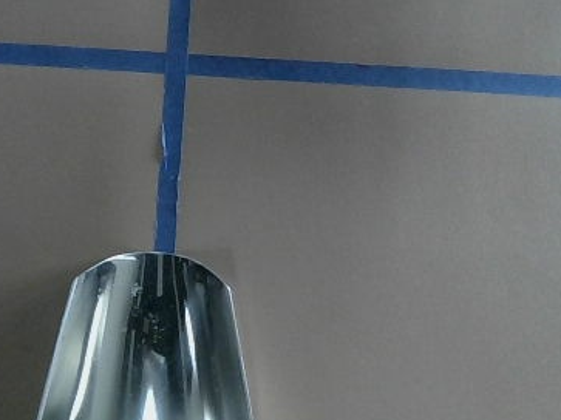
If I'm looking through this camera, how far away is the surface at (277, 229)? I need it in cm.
Depth: 33.8 centimetres.
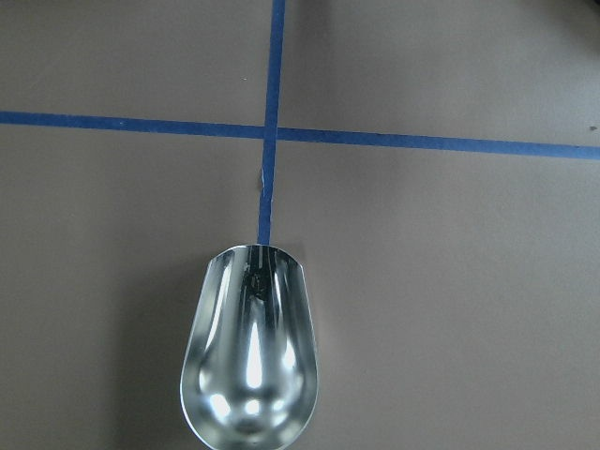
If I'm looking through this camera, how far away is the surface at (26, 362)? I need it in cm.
Depth: 34.2 centimetres.
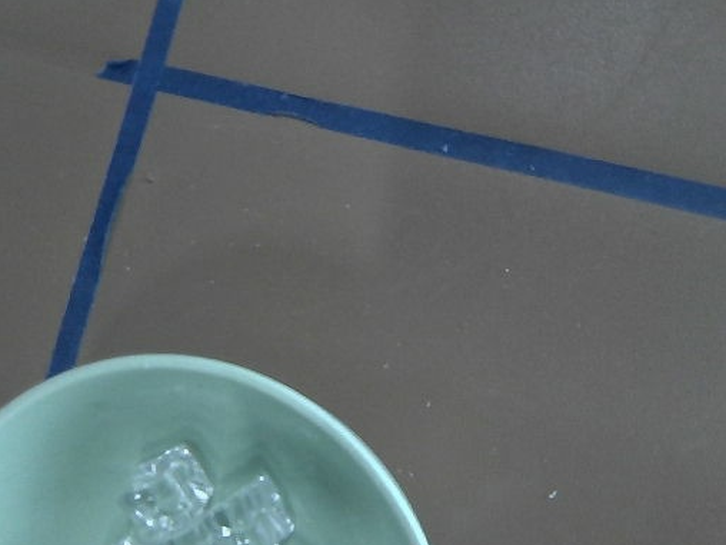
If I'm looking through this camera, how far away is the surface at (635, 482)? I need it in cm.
Depth: 19.7 centimetres.
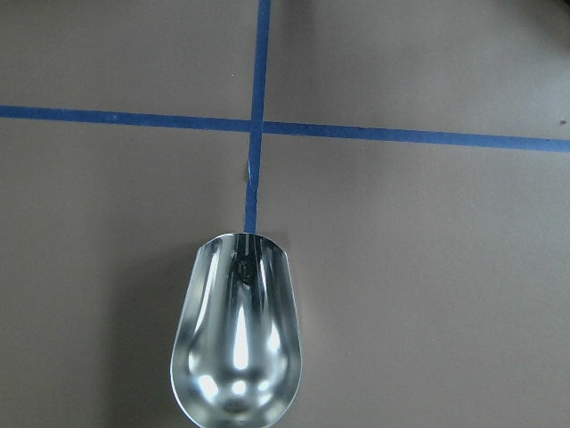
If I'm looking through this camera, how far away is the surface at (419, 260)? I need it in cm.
Depth: 34.7 centimetres.
